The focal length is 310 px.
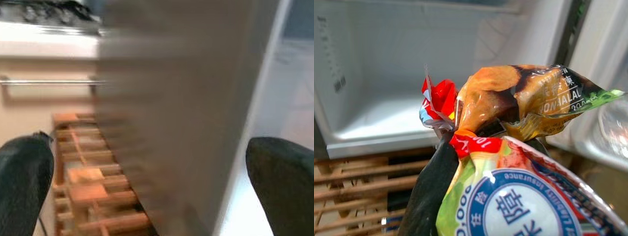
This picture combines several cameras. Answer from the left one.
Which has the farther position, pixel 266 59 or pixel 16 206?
pixel 266 59

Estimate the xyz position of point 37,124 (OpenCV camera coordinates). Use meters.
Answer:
(-0.256, 0.014, 0.641)

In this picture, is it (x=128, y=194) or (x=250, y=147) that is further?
(x=128, y=194)

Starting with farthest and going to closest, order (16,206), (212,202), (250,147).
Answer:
(212,202) → (250,147) → (16,206)

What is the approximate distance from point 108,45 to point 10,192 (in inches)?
19.88

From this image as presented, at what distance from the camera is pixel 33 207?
8.2cm

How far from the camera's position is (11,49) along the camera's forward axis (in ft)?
1.789

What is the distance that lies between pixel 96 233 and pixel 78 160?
0.152 meters

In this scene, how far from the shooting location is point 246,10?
9.08 inches

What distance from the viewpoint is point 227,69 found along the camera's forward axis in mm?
253

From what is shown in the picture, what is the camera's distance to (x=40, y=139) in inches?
3.44

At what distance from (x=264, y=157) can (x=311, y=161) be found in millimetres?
16

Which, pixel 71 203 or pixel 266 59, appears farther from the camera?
pixel 71 203

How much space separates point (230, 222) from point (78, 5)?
2.198 feet

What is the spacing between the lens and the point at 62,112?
2.140 feet

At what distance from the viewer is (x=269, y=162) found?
9.0 centimetres

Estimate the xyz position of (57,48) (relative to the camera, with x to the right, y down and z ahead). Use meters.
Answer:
(-0.192, -0.134, 0.579)

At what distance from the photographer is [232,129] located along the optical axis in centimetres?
26.3

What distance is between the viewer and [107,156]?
1.791ft

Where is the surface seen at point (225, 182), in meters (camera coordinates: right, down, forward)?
(0.062, 0.059, 0.287)

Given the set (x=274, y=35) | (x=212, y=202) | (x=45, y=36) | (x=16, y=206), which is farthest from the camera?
(x=45, y=36)

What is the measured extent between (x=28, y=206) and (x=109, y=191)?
39.9 centimetres

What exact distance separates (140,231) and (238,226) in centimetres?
12.8
